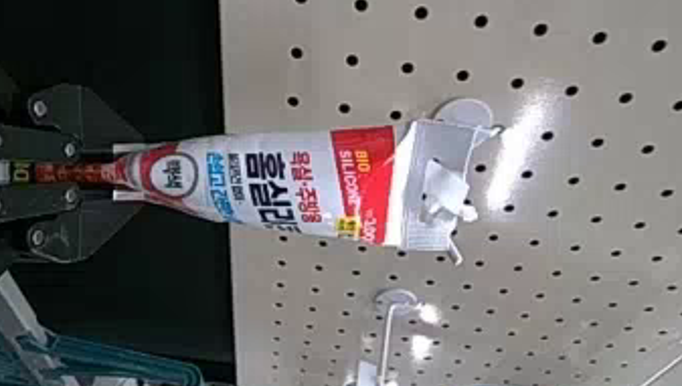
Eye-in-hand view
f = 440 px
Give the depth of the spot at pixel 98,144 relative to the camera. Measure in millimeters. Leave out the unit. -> 126
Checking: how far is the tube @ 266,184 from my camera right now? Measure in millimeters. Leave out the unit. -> 91
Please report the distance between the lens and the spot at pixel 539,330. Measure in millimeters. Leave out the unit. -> 384
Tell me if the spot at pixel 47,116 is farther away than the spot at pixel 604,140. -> No
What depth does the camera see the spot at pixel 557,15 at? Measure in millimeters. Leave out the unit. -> 206
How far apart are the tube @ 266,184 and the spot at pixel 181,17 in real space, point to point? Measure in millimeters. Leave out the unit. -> 187
